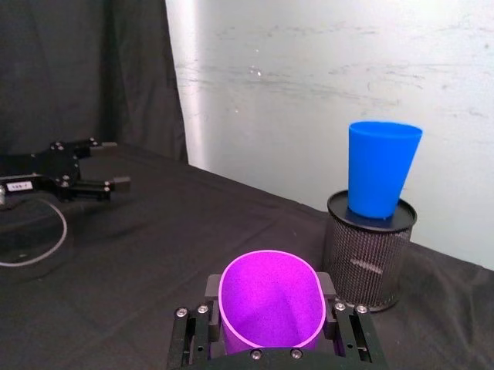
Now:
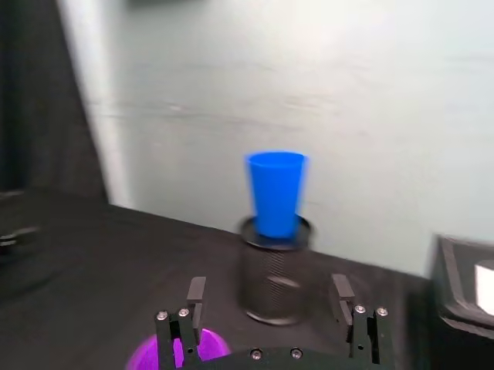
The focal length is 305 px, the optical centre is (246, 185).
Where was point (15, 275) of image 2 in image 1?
[109, 219]
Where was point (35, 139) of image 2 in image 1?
[129, 99]
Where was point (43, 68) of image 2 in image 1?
[141, 30]
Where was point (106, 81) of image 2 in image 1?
[195, 44]
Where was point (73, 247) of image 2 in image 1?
[157, 200]
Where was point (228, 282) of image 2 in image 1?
[304, 256]
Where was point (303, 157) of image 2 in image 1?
[415, 129]
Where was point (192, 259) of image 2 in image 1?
[268, 228]
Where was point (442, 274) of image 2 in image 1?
out of view
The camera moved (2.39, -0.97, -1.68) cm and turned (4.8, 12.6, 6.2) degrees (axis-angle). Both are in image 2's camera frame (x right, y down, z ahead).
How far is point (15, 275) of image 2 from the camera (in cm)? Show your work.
Match in image 1: (109, 219)
Lens distortion: small
With the camera's turn undone = (109, 219) rotated by (-4.8, -12.6, -6.2) degrees = (22, 273)
Shift in x = 22 − 15 = 7 px, too small to triangulate
Depth by eye ≈ 42.3 cm
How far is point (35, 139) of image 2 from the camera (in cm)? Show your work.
Match in image 1: (129, 99)
Lens distortion: small
With the camera's turn undone = (129, 99) rotated by (-4.8, -12.6, -6.2) degrees = (38, 136)
Shift in x = 38 − 35 = 3 px, too small to triangulate
Depth by eye ≈ 82.3 cm
